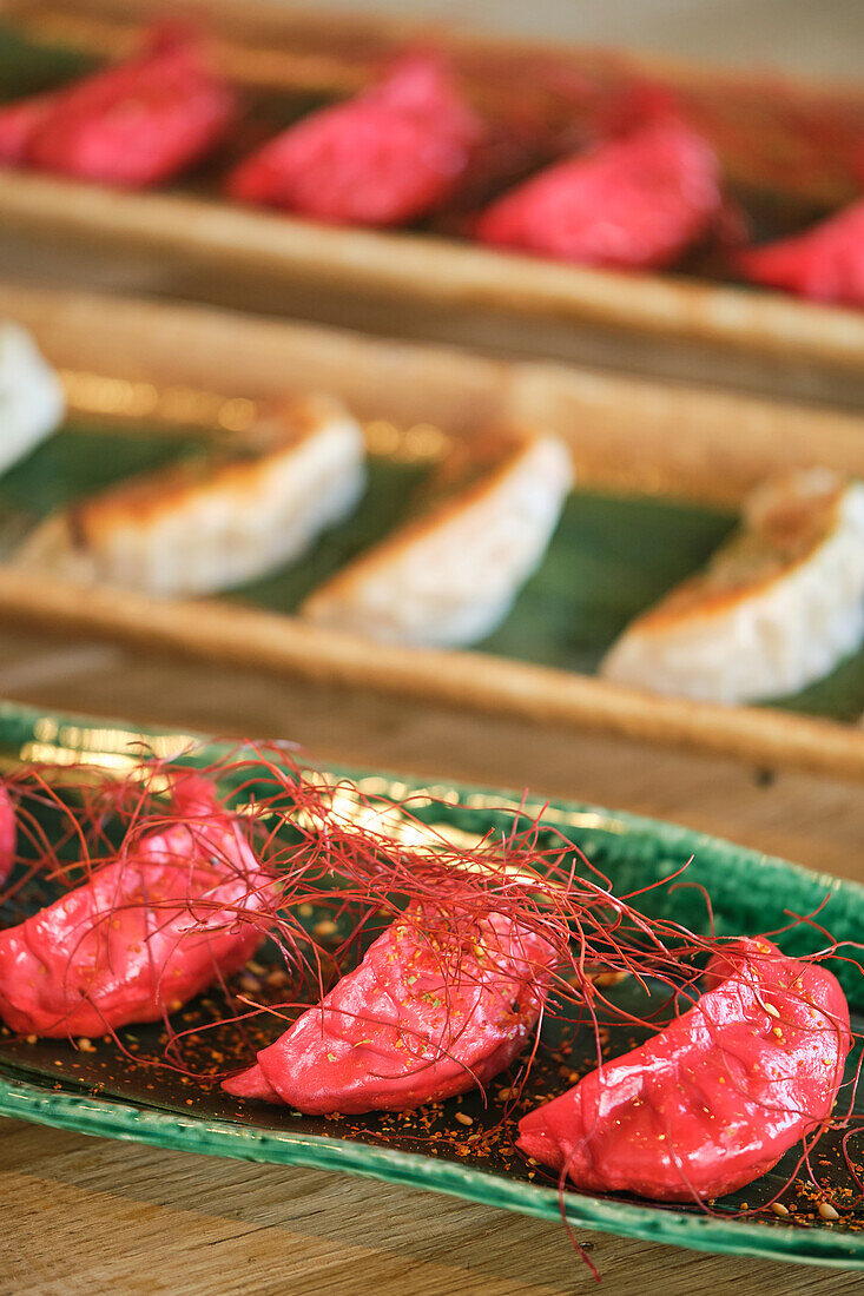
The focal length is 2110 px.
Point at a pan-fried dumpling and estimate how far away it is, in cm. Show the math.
Pixel: (215, 508)
Edge pixels: (20, 566), (364, 451)
Apparent size = sqrt((364 - 20)^2 + (566 - 451)^2) = 363 px
Real size ≈ 9.9 cm
Depth = focal length * real size / apparent size = 2110 * 9.9 / 363 = 57.5 cm
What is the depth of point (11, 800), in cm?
44.8
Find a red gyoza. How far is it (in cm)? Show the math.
Pixel: (409, 1020)
Edge pixels: (230, 1092), (552, 953)
Apparent size = sqrt((552 - 230)^2 + (1092 - 953)^2) = 351 px
Real size ≈ 6.5 cm
Depth = focal length * real size / apparent size = 2110 * 6.5 / 351 = 39.1 cm
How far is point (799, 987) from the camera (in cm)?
39.1
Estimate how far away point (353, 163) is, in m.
0.681
